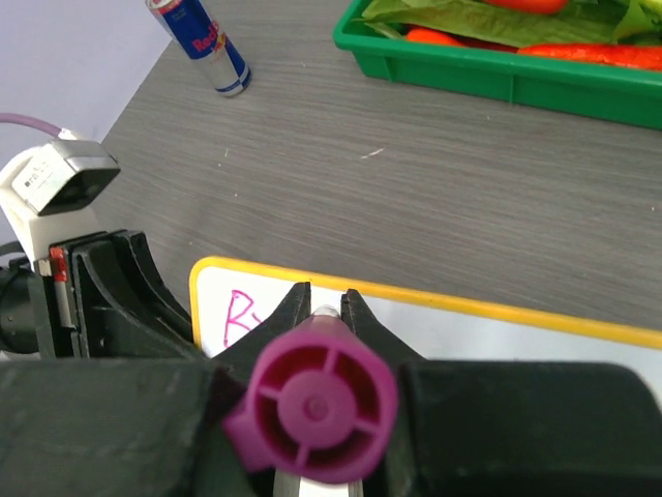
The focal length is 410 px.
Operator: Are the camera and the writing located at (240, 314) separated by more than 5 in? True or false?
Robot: true
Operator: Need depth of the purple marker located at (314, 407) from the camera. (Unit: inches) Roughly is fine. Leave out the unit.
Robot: 2
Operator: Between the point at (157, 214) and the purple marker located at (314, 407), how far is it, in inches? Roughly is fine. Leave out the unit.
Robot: 19
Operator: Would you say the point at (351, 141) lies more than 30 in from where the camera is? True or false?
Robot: false
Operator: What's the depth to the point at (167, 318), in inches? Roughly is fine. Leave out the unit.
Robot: 10
